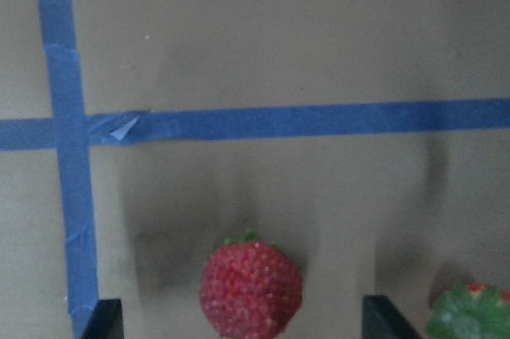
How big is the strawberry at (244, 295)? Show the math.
Physical size ≈ 3.1 cm
Endpoints: (218, 333), (277, 249)
Apparent size = √((277 - 218)² + (333 - 249)²) = 103 px
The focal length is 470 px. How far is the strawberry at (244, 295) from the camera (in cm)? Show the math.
Distance from the camera = focal length × physical size / apparent size = 470 × 3.1 / 103 = 14.1 cm
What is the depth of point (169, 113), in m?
0.149
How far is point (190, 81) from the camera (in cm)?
14.7
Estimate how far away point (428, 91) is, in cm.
15.0
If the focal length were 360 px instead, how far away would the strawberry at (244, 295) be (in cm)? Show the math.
Distance from the camera = focal length × physical size / apparent size = 360 × 3.1 / 103 = 10.8 cm
